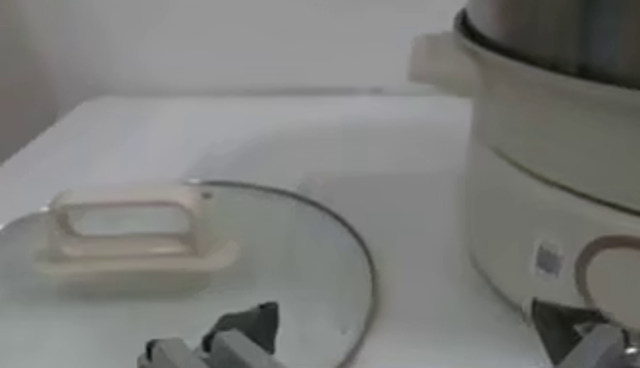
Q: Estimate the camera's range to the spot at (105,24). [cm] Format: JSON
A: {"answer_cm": 71}
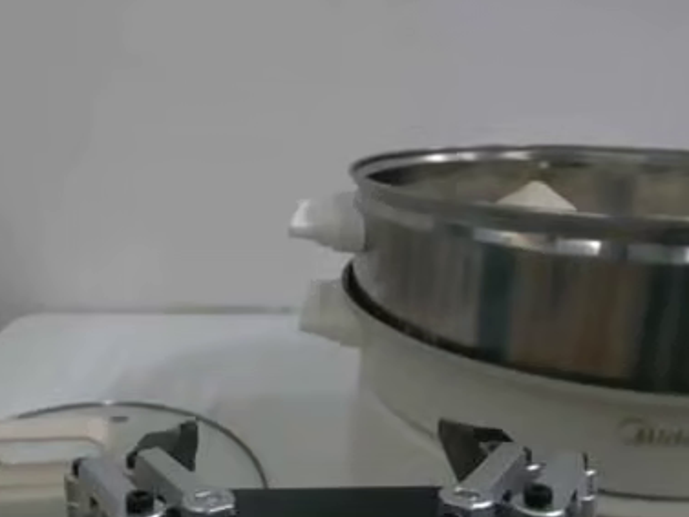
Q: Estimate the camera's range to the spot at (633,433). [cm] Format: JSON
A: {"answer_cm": 26}
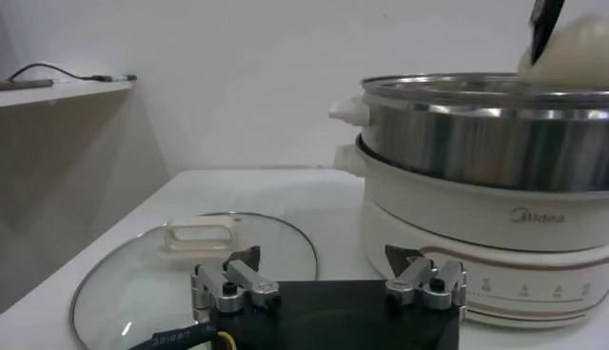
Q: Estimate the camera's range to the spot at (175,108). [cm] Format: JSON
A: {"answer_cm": 71}
